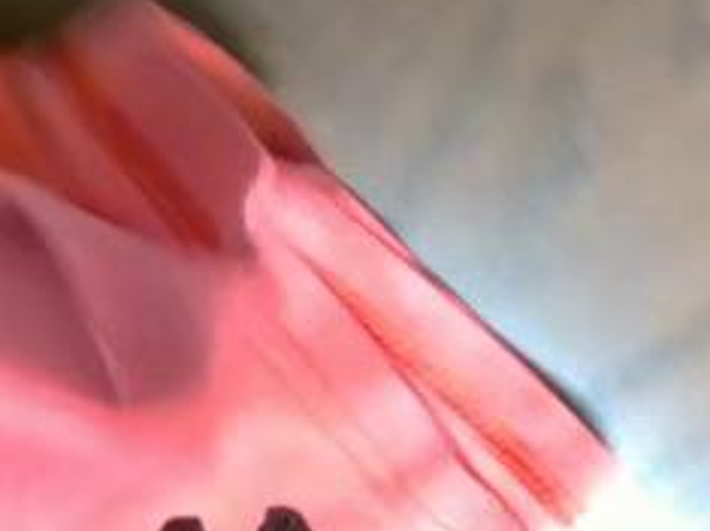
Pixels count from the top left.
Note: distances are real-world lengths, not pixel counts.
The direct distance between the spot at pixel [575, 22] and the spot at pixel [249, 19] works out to 6.5 cm.
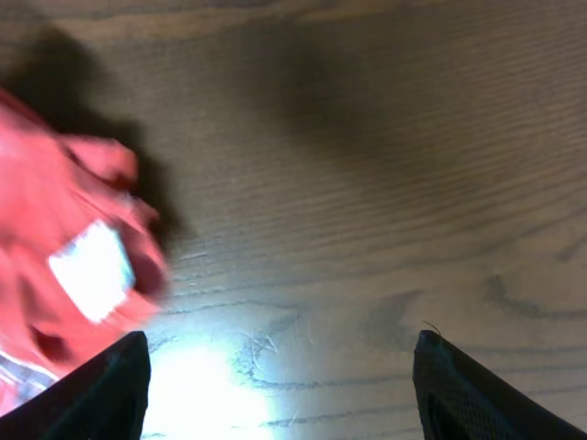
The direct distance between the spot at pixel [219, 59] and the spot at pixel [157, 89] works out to 4.3 cm.
